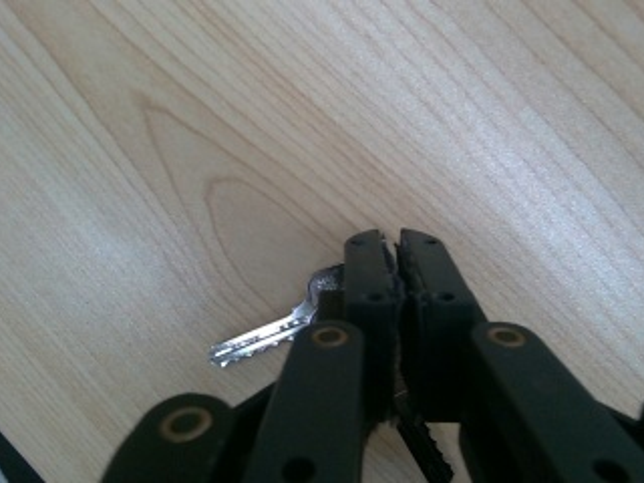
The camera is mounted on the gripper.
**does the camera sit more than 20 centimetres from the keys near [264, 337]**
No.

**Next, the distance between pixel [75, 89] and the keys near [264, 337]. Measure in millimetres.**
88 millimetres.

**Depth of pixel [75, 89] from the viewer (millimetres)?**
129 millimetres.

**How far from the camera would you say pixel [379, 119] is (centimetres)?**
11.6 centimetres.

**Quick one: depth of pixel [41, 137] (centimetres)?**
13.1 centimetres.

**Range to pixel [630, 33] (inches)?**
4.2 inches.

